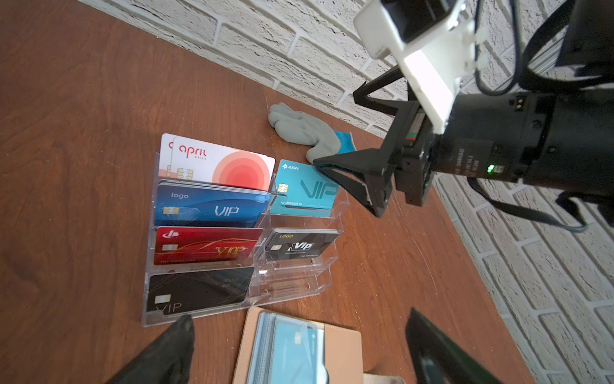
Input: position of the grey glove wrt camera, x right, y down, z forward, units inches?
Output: (-0.2, -5.1, 16.8)
